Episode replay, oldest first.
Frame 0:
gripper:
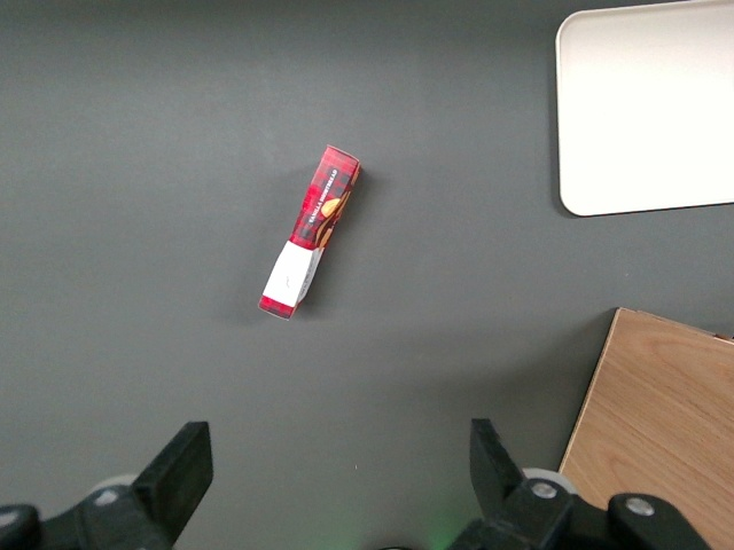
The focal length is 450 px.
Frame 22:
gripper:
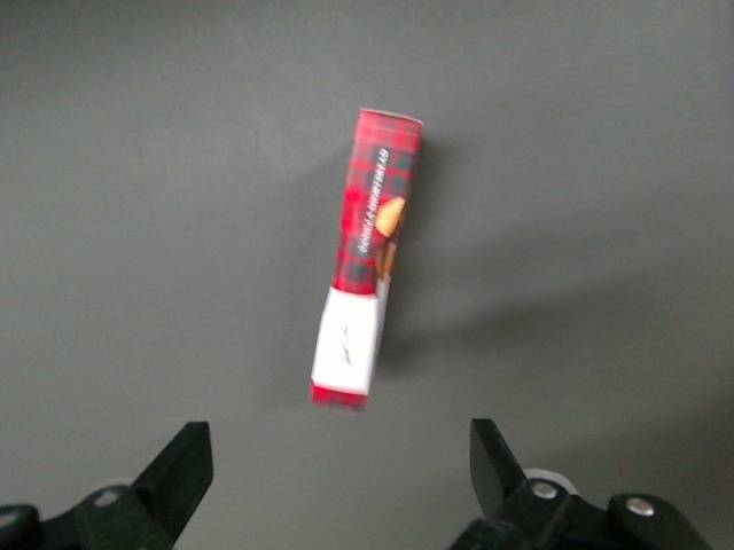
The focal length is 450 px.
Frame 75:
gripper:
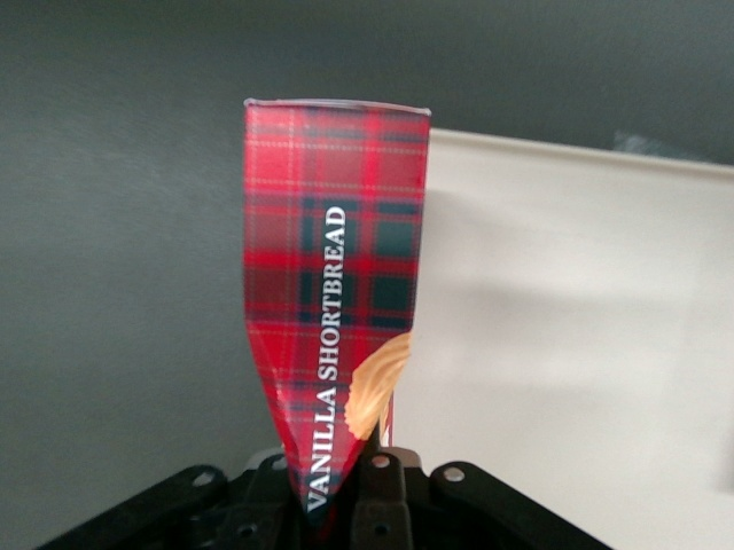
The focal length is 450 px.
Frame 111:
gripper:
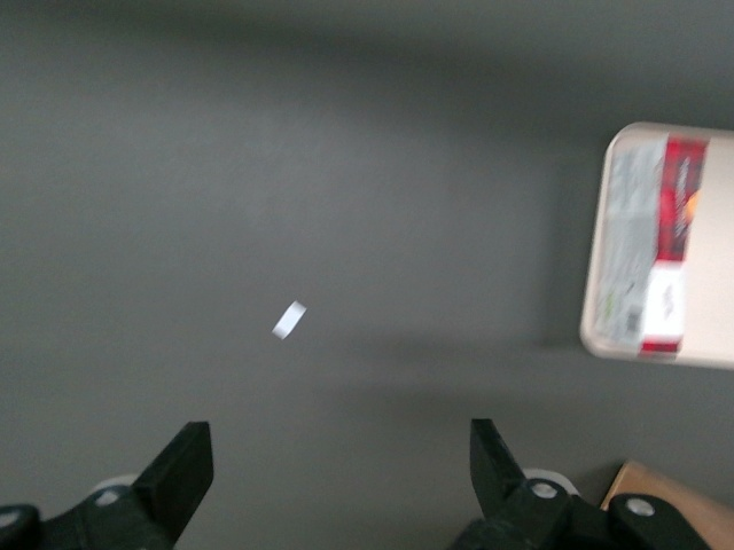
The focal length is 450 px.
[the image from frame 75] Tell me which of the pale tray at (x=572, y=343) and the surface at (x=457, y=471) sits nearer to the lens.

the surface at (x=457, y=471)

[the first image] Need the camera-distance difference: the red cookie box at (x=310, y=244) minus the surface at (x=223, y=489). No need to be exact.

-159mm

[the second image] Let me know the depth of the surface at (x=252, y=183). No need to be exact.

394mm

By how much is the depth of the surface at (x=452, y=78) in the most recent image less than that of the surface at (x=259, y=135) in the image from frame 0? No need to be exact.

100mm

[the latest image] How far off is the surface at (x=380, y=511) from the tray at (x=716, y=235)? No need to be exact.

528mm

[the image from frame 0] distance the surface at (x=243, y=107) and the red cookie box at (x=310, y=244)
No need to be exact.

229mm

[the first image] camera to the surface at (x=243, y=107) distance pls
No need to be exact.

597mm

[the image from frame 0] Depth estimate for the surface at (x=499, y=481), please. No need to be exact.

113mm

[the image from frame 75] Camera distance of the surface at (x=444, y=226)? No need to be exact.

257mm

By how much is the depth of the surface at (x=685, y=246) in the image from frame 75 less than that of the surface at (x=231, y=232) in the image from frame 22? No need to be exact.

134mm

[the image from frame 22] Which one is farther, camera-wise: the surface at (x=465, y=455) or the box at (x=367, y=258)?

the surface at (x=465, y=455)

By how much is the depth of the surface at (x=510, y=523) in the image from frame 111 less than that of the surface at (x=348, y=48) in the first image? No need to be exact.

498mm

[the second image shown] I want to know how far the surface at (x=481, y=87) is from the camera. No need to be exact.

365mm

